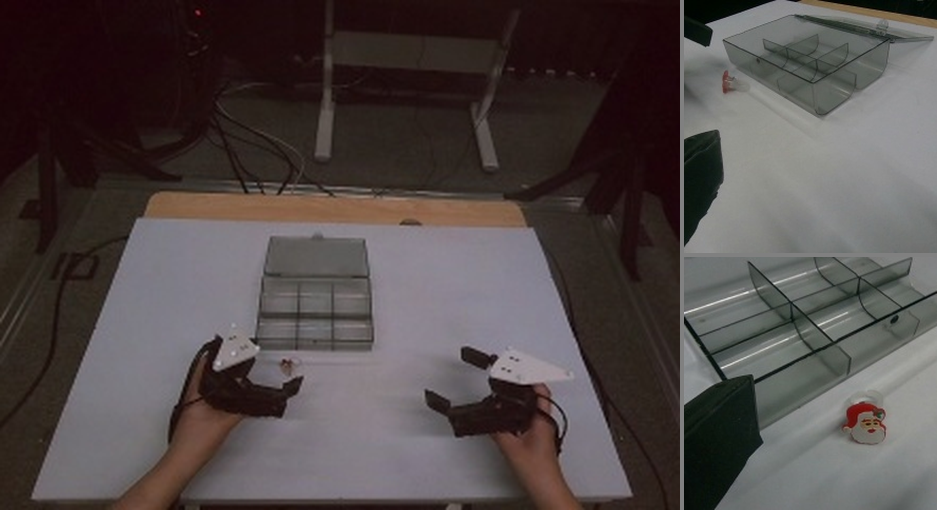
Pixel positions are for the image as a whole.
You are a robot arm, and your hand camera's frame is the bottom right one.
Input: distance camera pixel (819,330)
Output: I'd say 15.9 cm.
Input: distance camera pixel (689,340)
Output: I'd say 19.4 cm.
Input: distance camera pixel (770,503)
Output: I'd say 12.9 cm.
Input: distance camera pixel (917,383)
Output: I'd say 16.5 cm.
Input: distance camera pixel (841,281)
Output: I'd say 21.7 cm.
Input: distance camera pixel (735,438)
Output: I'd say 8.0 cm.
